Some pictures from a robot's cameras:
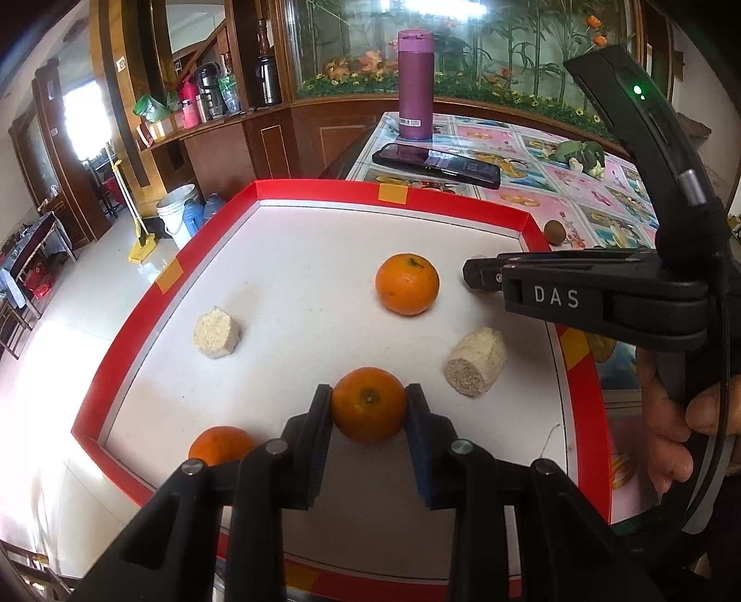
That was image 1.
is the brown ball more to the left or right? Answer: Right.
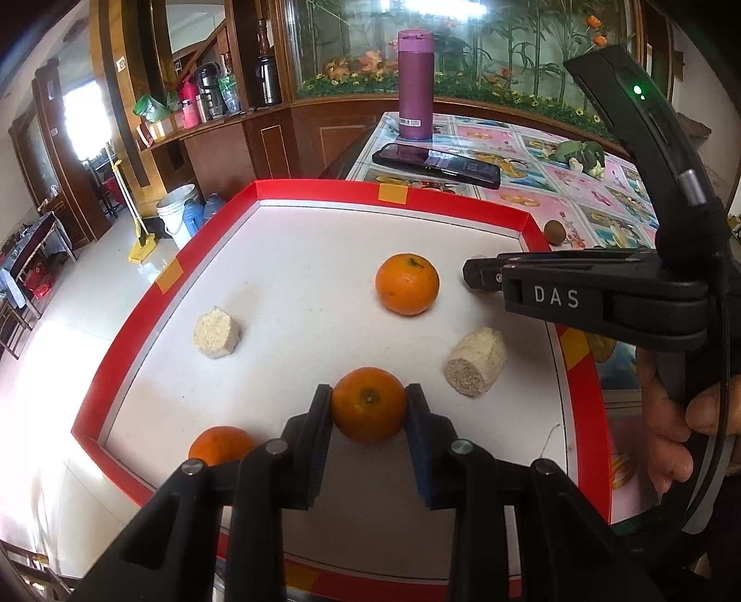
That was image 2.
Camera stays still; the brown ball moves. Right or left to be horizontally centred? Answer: Left.
